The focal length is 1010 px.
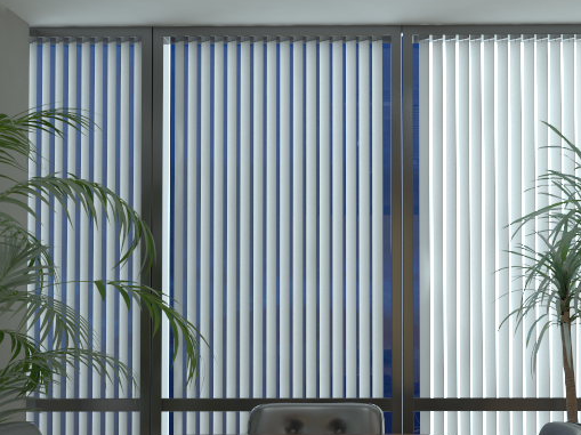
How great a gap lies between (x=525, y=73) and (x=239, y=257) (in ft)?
6.90

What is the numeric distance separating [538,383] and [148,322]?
2396 millimetres

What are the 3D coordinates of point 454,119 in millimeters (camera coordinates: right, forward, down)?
(1009, 6159, -603)

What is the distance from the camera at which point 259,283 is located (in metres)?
6.21

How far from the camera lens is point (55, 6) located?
600cm

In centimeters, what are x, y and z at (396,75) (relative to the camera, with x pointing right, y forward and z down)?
(65, 613, -86)

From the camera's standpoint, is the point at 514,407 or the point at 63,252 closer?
the point at 514,407

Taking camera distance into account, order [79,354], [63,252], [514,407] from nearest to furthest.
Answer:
[79,354] < [514,407] < [63,252]

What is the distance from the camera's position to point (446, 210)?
20.2ft

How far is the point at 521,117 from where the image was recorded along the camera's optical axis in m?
6.11

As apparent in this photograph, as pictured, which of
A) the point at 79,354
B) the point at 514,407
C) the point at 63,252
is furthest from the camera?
the point at 63,252

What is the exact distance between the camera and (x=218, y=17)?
20.1 feet

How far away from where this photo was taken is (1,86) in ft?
19.5

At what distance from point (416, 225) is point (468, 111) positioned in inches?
30.3

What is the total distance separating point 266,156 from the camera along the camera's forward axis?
20.8ft

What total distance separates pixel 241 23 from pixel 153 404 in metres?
2.36

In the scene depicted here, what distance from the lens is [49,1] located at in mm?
5914

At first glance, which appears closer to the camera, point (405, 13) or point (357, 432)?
point (357, 432)

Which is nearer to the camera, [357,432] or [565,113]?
[357,432]

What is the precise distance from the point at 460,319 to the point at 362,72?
5.37 ft

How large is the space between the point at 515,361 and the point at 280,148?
195 centimetres

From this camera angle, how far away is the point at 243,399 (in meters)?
6.08

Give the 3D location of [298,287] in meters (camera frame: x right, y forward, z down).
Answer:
(0.05, 6.19, 0.43)
